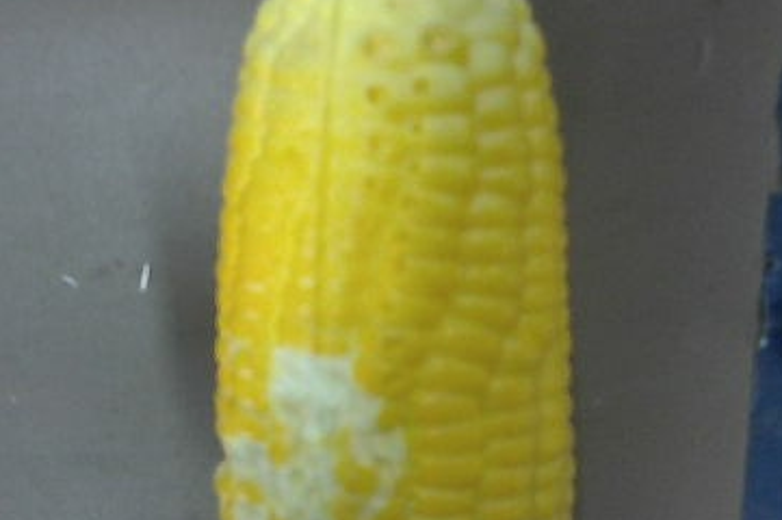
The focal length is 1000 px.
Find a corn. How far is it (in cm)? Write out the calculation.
Location: (399, 469)
Edge pixels: (219, 253), (564, 253)
Apparent size = 564 - 219 = 345 px
True size ≈ 4.2 cm
Distance from the camera = focal length · true size / apparent size = 1000 · 4.2 / 345 = 12.2 cm
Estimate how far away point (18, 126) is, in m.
0.169
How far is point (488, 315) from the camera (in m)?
0.115
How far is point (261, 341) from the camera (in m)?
0.121
